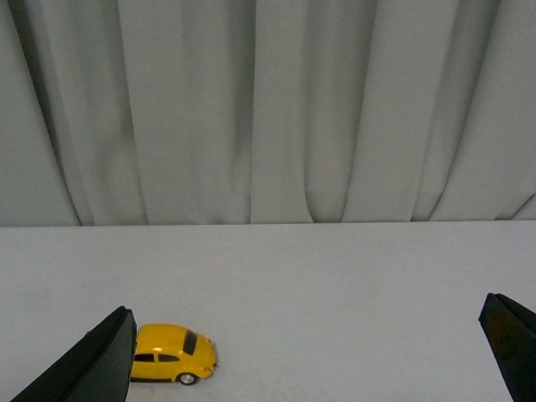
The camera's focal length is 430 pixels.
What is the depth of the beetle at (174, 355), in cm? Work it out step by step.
Actual span: about 4.9 cm
Endpoints: (172, 381), (177, 325)
Apparent span = sqrt((177 - 172)^2 + (381 - 325)^2) = 56 px
Depth = focal length * actual span / apparent span = 430 * 4.9 / 56 = 37.6 cm
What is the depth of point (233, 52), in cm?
46.4
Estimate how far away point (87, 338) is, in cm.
8.7
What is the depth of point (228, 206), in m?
0.590
